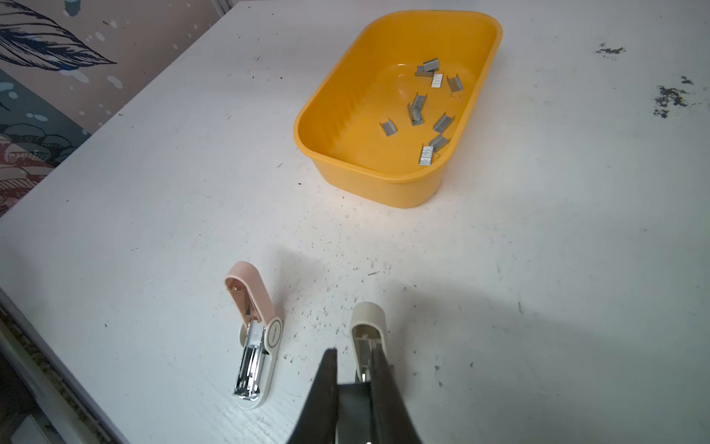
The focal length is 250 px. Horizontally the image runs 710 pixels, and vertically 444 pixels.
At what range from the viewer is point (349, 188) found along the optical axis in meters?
0.263

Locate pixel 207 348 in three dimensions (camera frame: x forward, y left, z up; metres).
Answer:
(0.235, 0.139, -0.115)

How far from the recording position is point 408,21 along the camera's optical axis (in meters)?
0.324

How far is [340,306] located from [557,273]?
0.185 meters

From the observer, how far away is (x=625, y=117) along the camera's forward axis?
0.260 m

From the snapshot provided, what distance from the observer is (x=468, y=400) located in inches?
7.02

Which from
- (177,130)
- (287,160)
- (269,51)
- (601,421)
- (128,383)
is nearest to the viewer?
(601,421)

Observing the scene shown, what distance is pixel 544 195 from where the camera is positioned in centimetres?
23.8

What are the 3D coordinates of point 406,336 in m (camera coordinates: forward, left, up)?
(0.205, -0.043, -0.091)

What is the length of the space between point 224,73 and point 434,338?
21.56 inches

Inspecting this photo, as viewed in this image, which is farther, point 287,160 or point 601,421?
point 287,160

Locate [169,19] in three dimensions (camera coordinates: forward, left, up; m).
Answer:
(0.590, 0.439, 0.443)

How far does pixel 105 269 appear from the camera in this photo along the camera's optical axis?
12.05 inches

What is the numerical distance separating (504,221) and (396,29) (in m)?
0.271

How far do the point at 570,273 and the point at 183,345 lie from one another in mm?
352

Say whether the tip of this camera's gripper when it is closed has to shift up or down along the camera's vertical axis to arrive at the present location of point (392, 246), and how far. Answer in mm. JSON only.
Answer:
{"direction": "up", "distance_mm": 24}

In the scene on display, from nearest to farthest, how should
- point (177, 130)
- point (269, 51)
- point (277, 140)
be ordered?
1. point (277, 140)
2. point (177, 130)
3. point (269, 51)

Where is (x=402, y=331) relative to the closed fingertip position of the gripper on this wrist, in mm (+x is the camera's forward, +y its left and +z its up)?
(113, -41, -38)

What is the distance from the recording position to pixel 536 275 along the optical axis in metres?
0.207

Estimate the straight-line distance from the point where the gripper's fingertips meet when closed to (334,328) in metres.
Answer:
0.133

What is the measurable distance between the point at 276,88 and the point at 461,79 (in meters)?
0.289

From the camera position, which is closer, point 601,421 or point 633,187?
point 601,421

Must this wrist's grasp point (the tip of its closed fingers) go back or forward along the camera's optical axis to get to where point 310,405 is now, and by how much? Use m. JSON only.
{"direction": "back", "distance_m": 0.027}

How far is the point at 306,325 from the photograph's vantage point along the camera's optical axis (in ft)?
0.743

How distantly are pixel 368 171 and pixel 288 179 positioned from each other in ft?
0.468

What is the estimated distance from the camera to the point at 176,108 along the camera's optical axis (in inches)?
17.91

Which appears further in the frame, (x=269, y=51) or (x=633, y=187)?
(x=269, y=51)
